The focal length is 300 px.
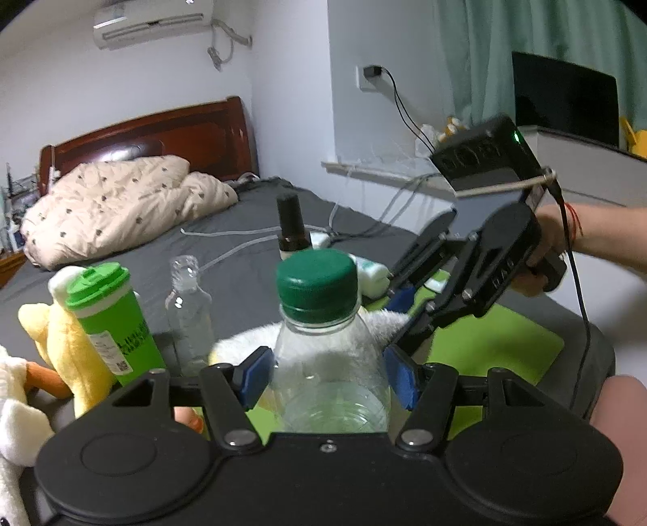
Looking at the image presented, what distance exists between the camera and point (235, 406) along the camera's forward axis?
73 millimetres

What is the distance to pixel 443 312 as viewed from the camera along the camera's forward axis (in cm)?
17.5

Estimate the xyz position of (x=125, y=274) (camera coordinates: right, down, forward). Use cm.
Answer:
(-22.7, -0.4, 27.6)

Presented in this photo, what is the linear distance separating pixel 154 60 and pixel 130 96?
0.30 metres

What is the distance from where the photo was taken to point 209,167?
180.5cm

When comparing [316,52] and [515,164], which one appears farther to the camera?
[316,52]

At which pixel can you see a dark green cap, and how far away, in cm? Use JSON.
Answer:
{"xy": [318, 279], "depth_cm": 10.6}

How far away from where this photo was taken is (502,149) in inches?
6.80

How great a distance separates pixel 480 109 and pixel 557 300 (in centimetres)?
100.5

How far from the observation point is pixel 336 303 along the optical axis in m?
0.11

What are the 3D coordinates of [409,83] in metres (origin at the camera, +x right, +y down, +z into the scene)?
(0.328, -0.813, 1.036)

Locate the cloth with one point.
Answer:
(243, 344)

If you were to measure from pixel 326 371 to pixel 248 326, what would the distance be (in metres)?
0.38

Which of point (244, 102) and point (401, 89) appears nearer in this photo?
point (401, 89)

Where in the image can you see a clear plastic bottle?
[330,364]

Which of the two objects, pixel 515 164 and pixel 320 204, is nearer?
pixel 515 164

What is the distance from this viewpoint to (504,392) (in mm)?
81

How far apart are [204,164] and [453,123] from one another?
1542 mm

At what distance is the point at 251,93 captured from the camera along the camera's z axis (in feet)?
5.97

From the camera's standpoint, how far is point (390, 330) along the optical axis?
193mm
